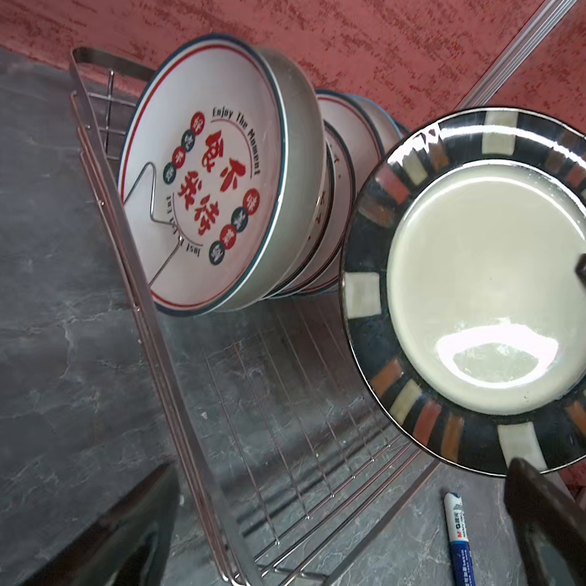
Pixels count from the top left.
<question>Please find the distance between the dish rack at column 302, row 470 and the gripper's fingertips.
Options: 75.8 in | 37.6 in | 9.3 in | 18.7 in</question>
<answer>9.3 in</answer>
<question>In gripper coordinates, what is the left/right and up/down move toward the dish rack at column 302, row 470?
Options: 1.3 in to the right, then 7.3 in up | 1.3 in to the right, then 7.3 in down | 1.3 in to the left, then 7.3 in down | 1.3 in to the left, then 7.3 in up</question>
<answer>1.3 in to the left, then 7.3 in down</answer>
